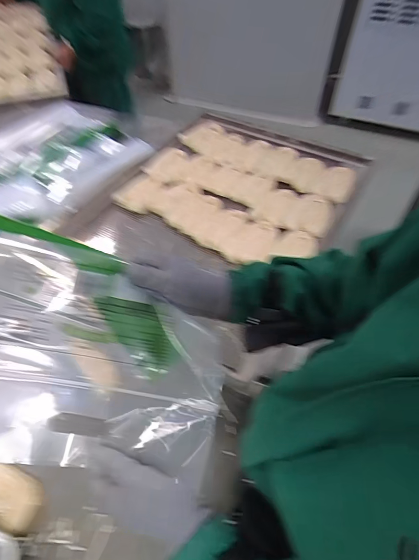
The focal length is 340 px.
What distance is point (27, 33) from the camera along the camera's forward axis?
51.31 inches

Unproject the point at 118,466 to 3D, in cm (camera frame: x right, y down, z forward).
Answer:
(-9.4, 19.2, 34.9)

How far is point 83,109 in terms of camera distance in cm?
113.4

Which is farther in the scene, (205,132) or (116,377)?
(205,132)

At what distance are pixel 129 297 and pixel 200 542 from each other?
0.249m

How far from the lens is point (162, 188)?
2.924 feet

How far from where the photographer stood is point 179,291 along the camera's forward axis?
392mm

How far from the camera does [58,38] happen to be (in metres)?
1.253

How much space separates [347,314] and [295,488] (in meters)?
0.180

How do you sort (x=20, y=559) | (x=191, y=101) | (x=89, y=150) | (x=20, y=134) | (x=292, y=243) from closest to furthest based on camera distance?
(x=20, y=559) < (x=292, y=243) < (x=89, y=150) < (x=20, y=134) < (x=191, y=101)

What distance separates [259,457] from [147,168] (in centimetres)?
80.2

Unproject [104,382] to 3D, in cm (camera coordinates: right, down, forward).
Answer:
(-11.9, 11.6, 38.5)

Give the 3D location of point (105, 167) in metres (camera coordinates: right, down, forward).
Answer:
(-0.285, -0.308, 0.924)

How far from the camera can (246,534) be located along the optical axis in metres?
0.322

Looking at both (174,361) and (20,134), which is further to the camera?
(20,134)

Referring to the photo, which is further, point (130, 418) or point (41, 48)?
point (41, 48)

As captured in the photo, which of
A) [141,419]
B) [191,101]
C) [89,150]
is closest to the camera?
[141,419]

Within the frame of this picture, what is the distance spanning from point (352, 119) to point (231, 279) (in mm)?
2234

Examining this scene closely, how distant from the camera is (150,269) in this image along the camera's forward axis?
0.396 m

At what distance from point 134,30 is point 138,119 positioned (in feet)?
4.283

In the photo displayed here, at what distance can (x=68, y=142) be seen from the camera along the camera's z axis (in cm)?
99.1

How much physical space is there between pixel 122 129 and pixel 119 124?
0.060ft

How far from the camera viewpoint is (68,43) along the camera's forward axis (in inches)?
48.70
